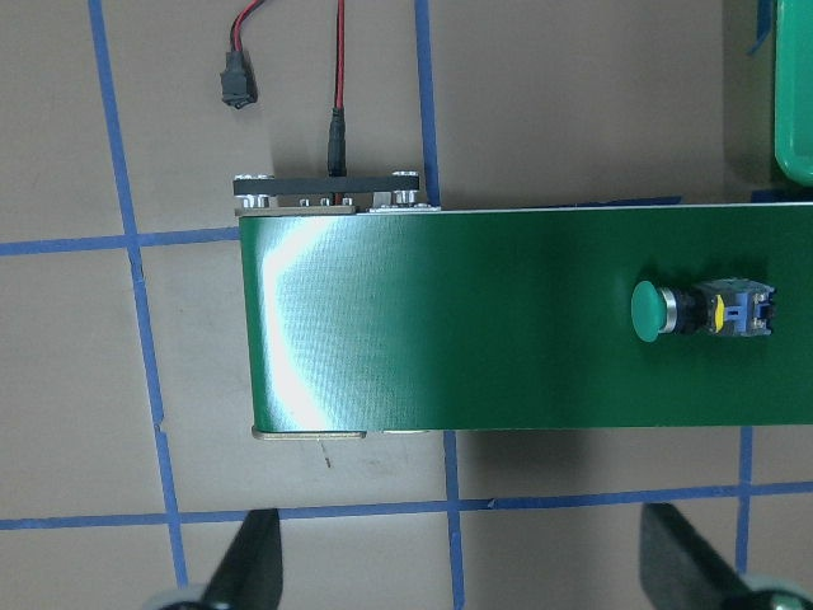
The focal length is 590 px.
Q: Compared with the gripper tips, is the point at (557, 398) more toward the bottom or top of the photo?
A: top
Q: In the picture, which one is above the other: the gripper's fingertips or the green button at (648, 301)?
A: the green button at (648, 301)
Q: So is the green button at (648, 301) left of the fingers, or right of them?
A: right
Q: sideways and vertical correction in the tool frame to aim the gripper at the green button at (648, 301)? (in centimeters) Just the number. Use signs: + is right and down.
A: [13.5, -3.7]
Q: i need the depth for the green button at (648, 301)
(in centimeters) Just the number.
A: 36.8
